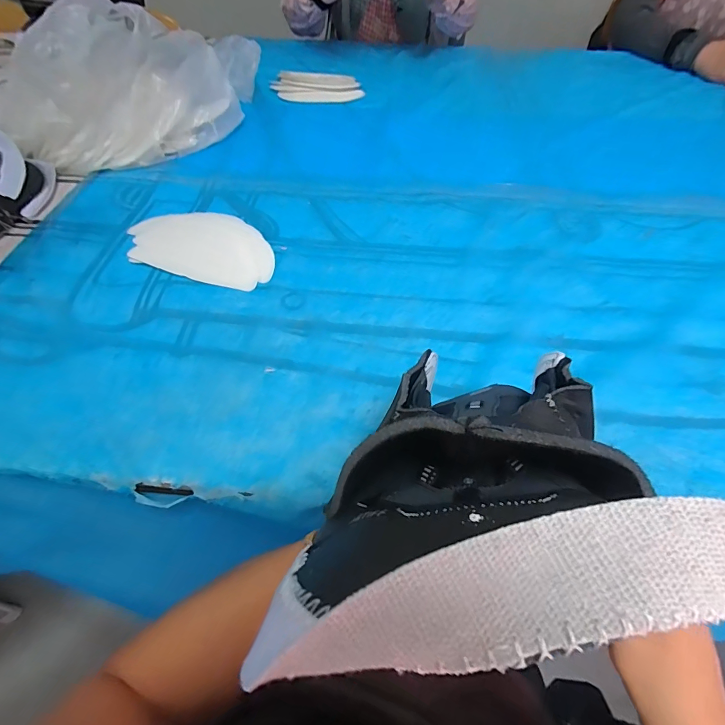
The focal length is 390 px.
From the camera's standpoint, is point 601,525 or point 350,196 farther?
point 350,196

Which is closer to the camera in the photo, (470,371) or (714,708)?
(714,708)

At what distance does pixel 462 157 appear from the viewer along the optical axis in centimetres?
68.5

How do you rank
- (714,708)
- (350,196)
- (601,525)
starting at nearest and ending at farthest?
1. (601,525)
2. (714,708)
3. (350,196)

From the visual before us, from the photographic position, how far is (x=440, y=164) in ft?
2.185

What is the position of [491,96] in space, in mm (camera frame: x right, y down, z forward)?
(272, -560, 820)

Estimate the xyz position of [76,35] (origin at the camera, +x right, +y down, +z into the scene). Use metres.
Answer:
(-0.370, -0.423, 0.504)

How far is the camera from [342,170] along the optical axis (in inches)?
25.78

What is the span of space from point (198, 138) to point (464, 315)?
557mm

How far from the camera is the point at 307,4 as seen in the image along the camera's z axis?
3.123 ft

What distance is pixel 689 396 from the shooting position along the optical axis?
15.41 inches

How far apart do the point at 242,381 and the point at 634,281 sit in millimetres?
489

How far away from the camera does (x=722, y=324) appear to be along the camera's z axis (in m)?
0.447

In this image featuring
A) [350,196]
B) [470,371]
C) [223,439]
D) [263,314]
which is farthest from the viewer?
[350,196]

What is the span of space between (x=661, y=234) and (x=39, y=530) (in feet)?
2.797

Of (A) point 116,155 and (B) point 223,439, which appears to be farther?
(A) point 116,155

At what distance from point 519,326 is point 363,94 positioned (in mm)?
675

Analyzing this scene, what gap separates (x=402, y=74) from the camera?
2.897 ft

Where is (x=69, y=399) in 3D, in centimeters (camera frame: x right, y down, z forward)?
(-28.8, 3.7, 38.3)

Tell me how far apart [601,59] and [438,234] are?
93.9 cm

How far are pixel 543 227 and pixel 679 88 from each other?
713 millimetres

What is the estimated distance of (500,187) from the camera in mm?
626

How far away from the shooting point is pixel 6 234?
0.545 meters
